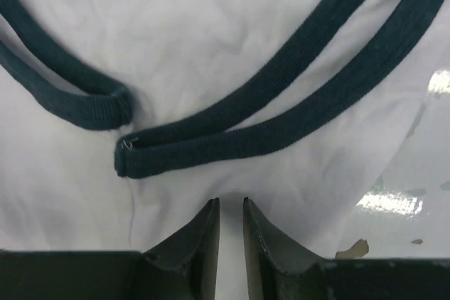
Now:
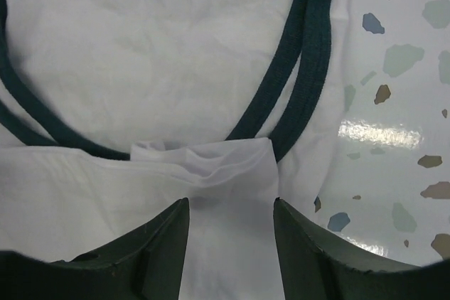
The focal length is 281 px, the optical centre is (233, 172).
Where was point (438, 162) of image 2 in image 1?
out of view
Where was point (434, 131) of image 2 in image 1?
out of view
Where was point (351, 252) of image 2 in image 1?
on the gripper
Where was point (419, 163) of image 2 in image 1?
out of view
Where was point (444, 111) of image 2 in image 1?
out of view
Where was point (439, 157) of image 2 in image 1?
out of view
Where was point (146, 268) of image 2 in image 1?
on the gripper
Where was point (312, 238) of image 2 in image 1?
on the gripper
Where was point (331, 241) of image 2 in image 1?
on the gripper
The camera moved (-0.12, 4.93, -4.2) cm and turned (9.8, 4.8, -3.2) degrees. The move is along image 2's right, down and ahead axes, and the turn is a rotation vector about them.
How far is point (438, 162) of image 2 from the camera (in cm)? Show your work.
Same point in image 1: out of view, so can't triangulate
Depth ~ 17.5 cm
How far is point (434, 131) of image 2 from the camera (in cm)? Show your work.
Same point in image 1: out of view, so can't triangulate
Depth ~ 17.3 cm
